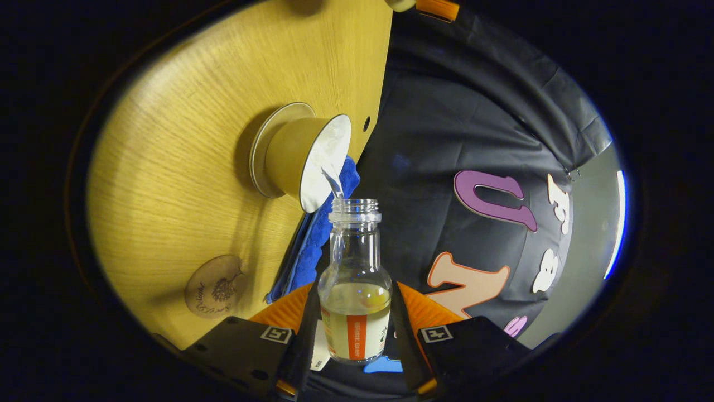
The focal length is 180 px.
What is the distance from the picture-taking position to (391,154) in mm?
613

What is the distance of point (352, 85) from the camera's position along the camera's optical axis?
11.59 inches

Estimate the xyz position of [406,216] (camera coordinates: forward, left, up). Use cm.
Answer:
(53.3, -15.0, -3.7)

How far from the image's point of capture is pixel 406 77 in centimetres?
51.7

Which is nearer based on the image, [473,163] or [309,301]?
[309,301]

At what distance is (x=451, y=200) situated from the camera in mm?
526

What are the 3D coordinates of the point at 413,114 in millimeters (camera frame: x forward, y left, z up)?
(557, -207, 383)

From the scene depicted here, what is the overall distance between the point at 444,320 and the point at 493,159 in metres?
0.70

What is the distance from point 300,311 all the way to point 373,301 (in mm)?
49

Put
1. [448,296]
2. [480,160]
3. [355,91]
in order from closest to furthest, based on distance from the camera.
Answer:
[355,91] < [448,296] < [480,160]

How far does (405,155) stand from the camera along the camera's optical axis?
1.971ft

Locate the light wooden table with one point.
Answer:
(167, 184)

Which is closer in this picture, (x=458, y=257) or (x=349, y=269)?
(x=349, y=269)

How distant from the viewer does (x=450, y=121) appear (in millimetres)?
522

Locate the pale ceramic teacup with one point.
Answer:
(304, 156)

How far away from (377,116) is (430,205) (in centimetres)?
42.1

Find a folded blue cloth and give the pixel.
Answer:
(318, 234)

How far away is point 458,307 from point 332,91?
690 mm

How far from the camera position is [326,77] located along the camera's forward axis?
0.659ft

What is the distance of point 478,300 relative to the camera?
39.1cm

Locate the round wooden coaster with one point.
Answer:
(215,286)
